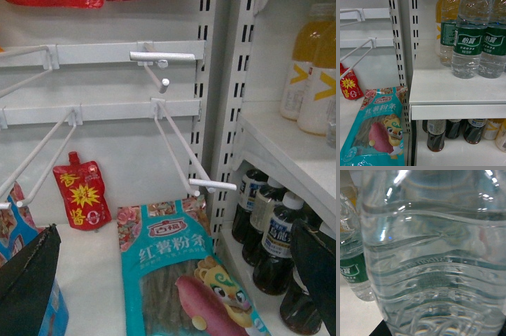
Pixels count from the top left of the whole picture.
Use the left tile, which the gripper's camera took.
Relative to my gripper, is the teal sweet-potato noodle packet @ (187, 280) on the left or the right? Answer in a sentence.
The side of the gripper that the teal sweet-potato noodle packet @ (187, 280) is on is the right.
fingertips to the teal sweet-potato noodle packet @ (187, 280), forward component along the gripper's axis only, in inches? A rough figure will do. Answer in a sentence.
The forward distance from the fingertips along the gripper's pointing direction to the teal sweet-potato noodle packet @ (187, 280) is 9 in.
